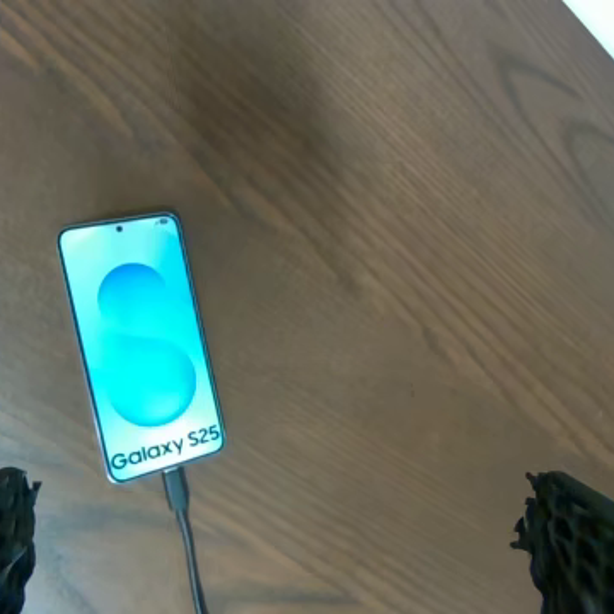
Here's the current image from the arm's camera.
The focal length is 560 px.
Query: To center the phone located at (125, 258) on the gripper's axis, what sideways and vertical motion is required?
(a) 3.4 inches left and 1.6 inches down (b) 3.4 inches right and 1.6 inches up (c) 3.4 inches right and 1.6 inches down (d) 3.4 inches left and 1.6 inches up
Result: a
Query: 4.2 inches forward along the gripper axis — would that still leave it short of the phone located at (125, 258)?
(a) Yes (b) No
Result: a
